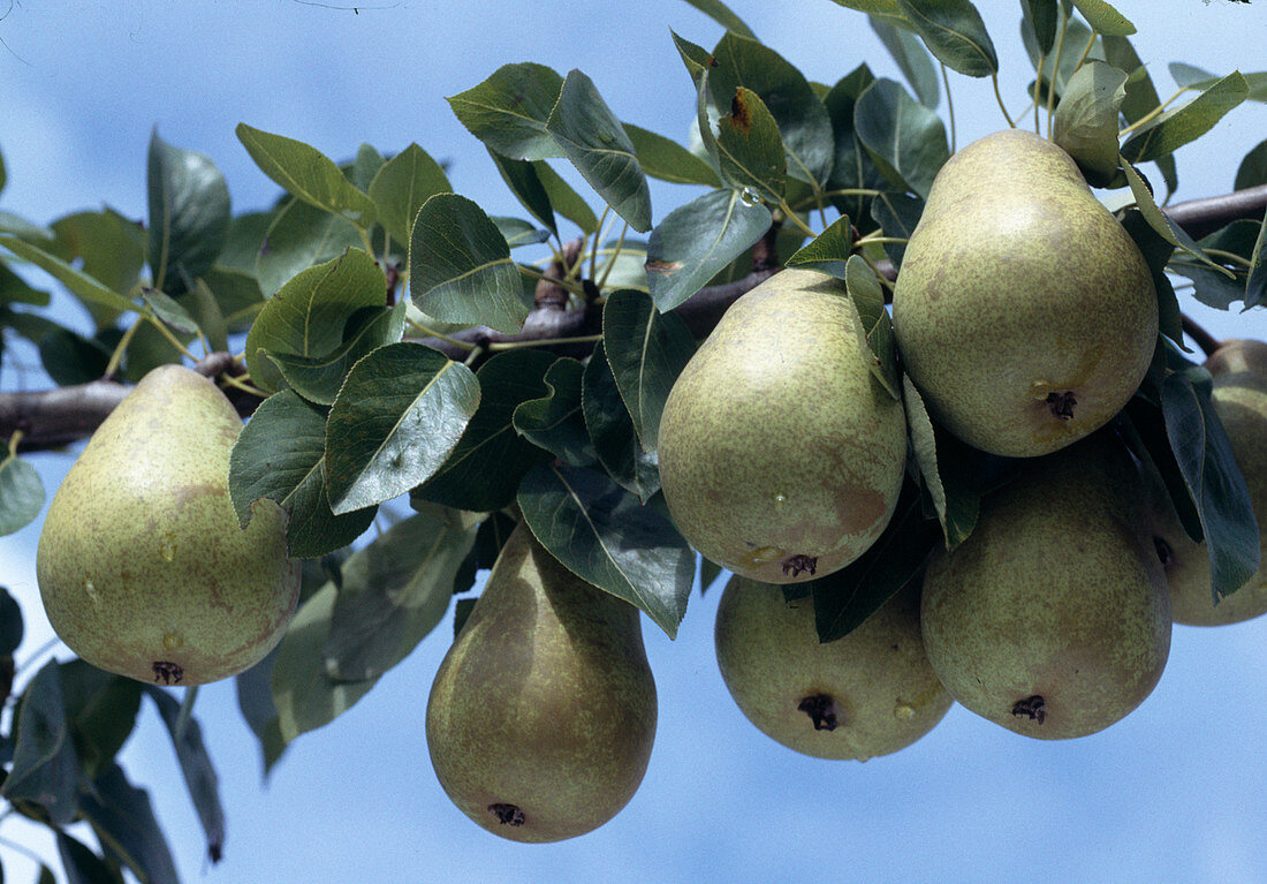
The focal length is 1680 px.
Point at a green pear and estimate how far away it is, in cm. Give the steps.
Pixel: (1023, 300)
Edges: (998, 131), (1042, 452)
Apparent span = √((1042 - 998)² + (452 - 131)²) = 324 px
Actual span ≈ 8.4 cm
Depth = focal length · actual span / apparent span = 1680 · 8.4 / 324 = 43.6 cm
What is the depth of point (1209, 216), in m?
0.54
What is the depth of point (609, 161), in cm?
50.4
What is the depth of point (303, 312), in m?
0.52
